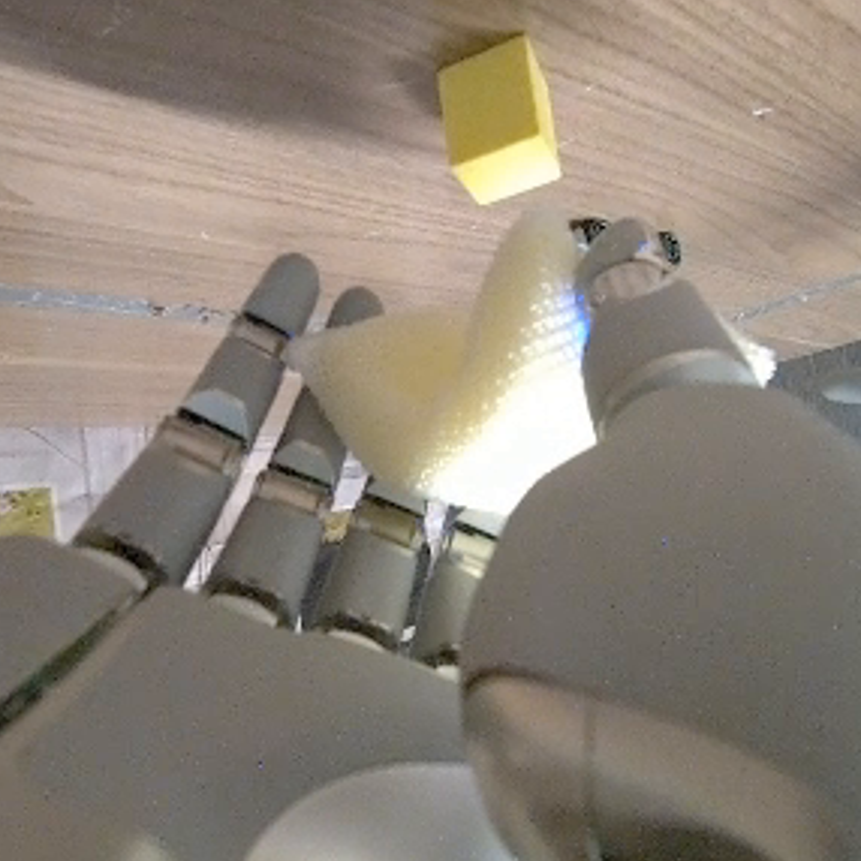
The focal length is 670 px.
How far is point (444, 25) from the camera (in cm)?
16.2
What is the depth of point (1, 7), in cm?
14.0
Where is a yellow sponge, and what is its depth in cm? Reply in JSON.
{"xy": [501, 133], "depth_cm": 16.7}
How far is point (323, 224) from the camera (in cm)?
24.7
